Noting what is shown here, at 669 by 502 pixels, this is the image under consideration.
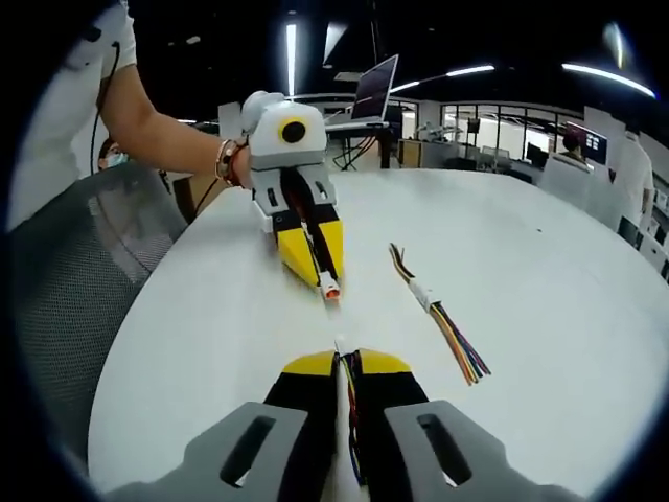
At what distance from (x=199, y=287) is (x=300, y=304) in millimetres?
111

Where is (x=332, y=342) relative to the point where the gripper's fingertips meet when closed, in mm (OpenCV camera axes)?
(-17, 1, 8)

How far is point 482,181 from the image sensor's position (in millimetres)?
594

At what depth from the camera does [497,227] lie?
281 millimetres

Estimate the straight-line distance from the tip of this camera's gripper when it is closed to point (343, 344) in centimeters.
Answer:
1.2

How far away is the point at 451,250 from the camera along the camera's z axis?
0.23 meters

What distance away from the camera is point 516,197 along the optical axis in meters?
0.46

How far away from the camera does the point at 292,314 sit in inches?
6.19

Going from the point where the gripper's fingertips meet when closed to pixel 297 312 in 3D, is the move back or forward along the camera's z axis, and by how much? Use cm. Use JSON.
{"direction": "forward", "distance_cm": 3.2}

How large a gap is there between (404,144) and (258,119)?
17.743 feet

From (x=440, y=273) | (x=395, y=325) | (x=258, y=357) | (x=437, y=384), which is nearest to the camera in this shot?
(x=437, y=384)

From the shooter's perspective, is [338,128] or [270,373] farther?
[338,128]

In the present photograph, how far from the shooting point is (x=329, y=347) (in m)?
0.13

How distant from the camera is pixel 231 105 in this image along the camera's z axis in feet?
15.23

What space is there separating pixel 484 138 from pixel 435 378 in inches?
265.15

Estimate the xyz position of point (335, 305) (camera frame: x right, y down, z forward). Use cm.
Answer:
(-0.5, 3.8, 16.4)

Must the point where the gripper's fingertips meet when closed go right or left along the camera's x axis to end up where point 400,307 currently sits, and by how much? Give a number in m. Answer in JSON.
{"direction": "right", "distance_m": 0.033}

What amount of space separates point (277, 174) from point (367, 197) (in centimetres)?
22.8

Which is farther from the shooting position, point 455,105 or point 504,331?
point 455,105

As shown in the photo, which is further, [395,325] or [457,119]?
[457,119]

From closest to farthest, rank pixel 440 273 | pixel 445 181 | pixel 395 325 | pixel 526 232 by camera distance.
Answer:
1. pixel 395 325
2. pixel 440 273
3. pixel 526 232
4. pixel 445 181

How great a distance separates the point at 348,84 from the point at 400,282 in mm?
6428

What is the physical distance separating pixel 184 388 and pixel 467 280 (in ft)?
0.79

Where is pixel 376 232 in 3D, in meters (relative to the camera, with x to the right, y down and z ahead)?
(0.042, -0.028, 0.269)

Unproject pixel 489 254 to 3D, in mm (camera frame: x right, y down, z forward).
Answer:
(170, -1, 215)

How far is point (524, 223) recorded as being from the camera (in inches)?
11.71

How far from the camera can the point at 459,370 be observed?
0.11m
